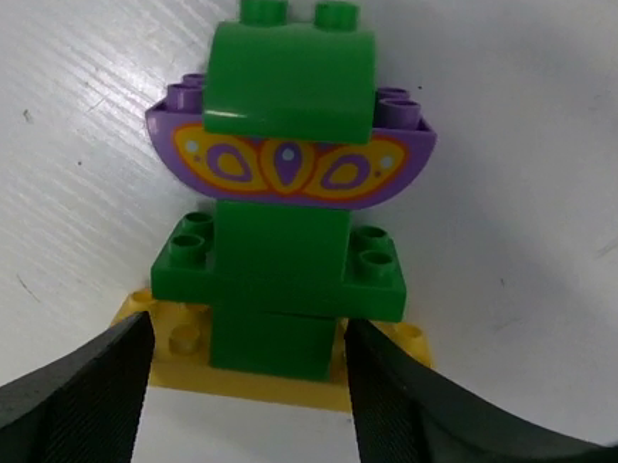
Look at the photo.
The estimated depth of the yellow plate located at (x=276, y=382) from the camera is 15 cm.
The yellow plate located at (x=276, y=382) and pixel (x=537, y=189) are 9 cm apart.
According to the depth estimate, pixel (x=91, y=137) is 15 cm from the camera.
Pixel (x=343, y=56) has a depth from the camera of 11 cm.
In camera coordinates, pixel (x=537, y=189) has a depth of 16 cm.
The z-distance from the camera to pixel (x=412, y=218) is 16 cm.
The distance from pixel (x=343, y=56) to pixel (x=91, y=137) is 8 cm.
